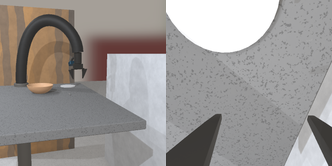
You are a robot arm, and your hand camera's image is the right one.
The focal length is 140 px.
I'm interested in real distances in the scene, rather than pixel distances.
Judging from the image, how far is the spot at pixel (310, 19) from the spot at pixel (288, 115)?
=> ~0.105m
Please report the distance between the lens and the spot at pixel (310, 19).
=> ~0.123m
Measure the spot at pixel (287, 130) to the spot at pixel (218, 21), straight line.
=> ~0.148m
